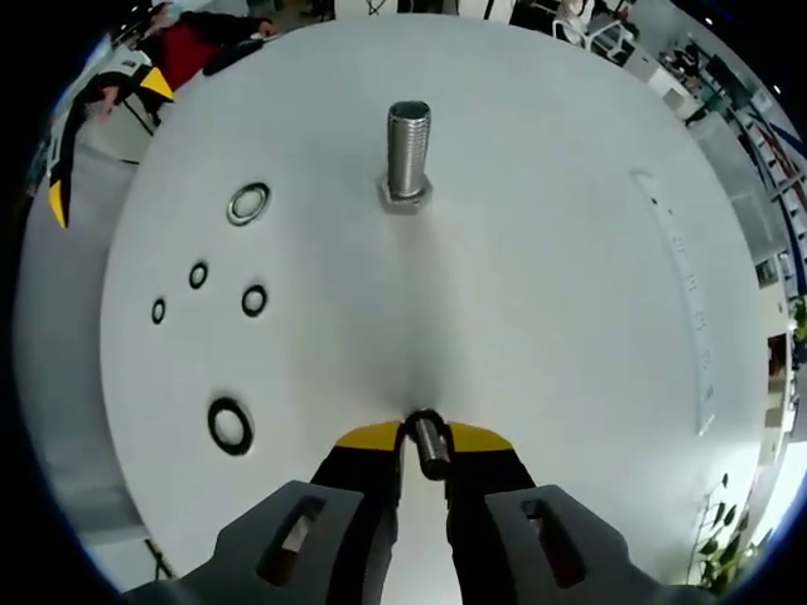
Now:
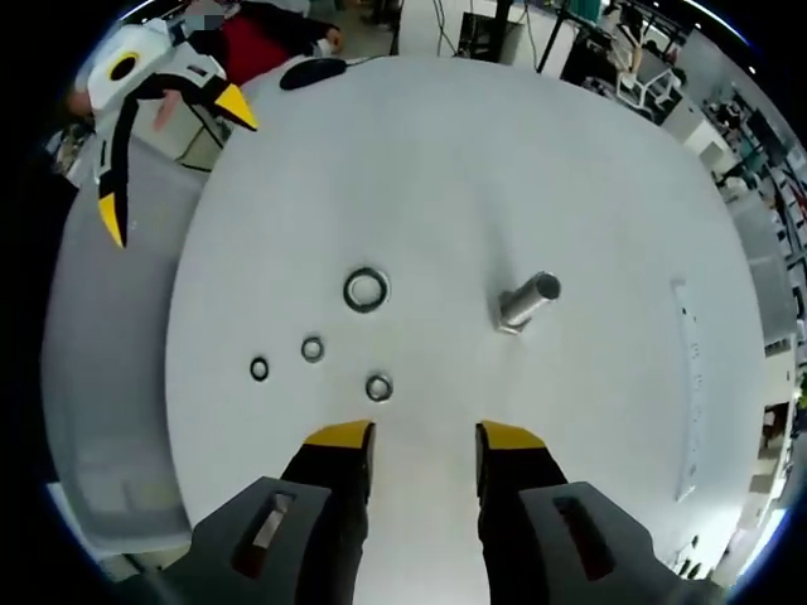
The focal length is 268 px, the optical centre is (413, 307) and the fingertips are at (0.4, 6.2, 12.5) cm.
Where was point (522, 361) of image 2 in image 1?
[432, 244]
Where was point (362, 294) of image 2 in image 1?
[246, 211]
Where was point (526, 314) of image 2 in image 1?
[413, 173]
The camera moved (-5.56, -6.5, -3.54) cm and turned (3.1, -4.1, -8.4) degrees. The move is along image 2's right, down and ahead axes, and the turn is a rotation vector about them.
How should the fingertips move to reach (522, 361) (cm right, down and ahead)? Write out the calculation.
Same point in image 1: (432, 244)
Lens distortion: small
Without the rotation = (432, 244) rotated by (-3.1, 4.1, 8.4) degrees = (459, 263)
Disparity in y = 263 - 361 = -98 px
Pixels from centre = 263 - 307 = -44 px
Depth = (focal length * move down - pixels from centre * move ahead) / disparity = (268 * (-6.5) - (-44) * (-3.54)) / (-98) = (-1742 - 155.76) / (-98) = -1897.76 / (-98) = 19.4 cm
Right of the camera ≈ 8.5 cm
Down from the camera ≈ 4.2 cm
From the fingertips = (right, down, depth) - fingertips = (8.5, 4.2, 19.4) - (0.4, 6.2, 12.5) = (8.1, -2.0, 6.9) cm
Between the fingers? no
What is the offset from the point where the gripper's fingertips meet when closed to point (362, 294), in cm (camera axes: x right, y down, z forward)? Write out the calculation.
Same point in image 1: (246, 211)
Lens distortion: too large to triangulate
Estimated depth ≈ 19.4 cm
Right of the camera = (x - centre x) * depth / focal length = (362 - 413) * 19.4 / 268 = -3.7 cm
Down from the camera = (y - centre y) * depth / focal length = (294 - 307) * 19.4 / 268 = -0.9 cm
From the fingertips = (right, down, depth) - fingertips = (-3.7, -0.9, 19.4) - (0.4, 6.2, 12.5) = (-4.1, -7.1, 6.9) cm
Between the fingers? no
